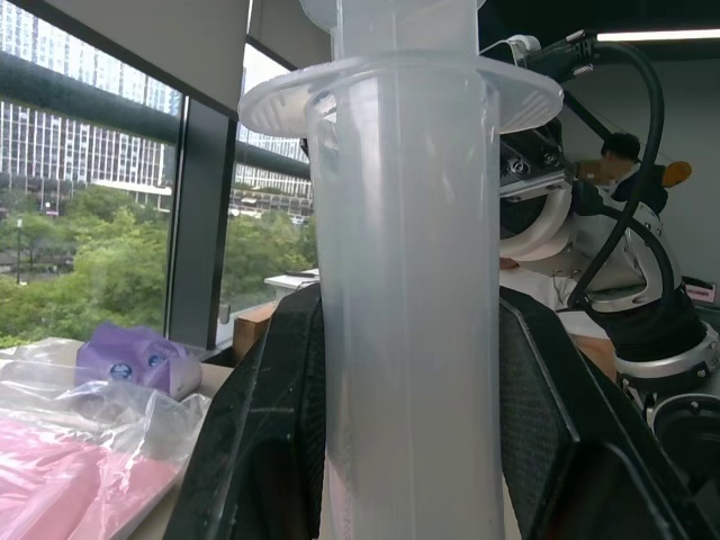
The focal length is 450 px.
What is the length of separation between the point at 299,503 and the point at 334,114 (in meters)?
0.063

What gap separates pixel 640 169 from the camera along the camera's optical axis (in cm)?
22.2

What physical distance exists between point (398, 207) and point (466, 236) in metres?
0.013

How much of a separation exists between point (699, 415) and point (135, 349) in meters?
0.503

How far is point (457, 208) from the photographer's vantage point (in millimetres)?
75

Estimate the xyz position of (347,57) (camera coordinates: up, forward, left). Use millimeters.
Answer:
(39, 80, 3)

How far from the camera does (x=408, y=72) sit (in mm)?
73

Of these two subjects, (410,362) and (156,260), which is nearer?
(410,362)

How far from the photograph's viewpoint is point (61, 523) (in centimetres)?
28.2

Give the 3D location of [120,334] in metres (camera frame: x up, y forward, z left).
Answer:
(-0.067, 0.484, 0.261)

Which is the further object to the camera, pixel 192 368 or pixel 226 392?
pixel 192 368

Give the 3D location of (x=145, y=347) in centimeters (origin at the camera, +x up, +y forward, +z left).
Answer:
(-8.0, 48.3, 23.4)

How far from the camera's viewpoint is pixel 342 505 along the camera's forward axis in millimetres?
86

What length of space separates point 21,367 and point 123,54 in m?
0.590

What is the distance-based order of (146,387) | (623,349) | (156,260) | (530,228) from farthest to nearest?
(156,260)
(146,387)
(623,349)
(530,228)

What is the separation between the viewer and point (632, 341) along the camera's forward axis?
0.300 metres

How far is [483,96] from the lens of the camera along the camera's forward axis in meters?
0.077

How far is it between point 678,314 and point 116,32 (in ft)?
2.894

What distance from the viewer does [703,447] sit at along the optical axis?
30.4cm

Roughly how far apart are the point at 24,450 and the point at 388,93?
40.1 centimetres

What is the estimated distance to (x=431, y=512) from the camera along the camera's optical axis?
80 mm

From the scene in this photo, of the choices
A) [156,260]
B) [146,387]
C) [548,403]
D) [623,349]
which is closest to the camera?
[548,403]

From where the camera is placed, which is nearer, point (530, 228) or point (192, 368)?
point (530, 228)
